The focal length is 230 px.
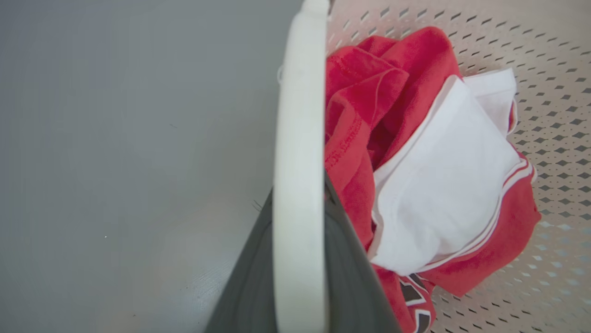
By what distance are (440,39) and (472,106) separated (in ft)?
0.16

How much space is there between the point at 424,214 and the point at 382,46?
116 millimetres

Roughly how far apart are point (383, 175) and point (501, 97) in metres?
0.14

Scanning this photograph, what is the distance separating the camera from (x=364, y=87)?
0.430 feet

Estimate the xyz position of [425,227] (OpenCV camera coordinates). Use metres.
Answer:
(0.091, 0.048, 0.153)

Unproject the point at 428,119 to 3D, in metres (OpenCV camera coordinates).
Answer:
(0.083, -0.024, 0.137)

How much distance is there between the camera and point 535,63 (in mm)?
170

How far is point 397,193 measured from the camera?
0.14 metres

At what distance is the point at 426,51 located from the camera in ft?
0.45

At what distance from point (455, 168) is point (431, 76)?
0.07 metres

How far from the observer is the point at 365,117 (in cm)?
12.9

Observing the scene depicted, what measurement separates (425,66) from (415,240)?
0.12m

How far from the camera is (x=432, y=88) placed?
136 millimetres

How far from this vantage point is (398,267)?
5.85 inches

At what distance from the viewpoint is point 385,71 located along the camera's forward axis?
0.427 feet

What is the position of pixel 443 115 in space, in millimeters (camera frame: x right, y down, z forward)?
(93, -26, 138)

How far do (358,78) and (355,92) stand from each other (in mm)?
18

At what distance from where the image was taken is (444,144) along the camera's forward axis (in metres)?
0.15
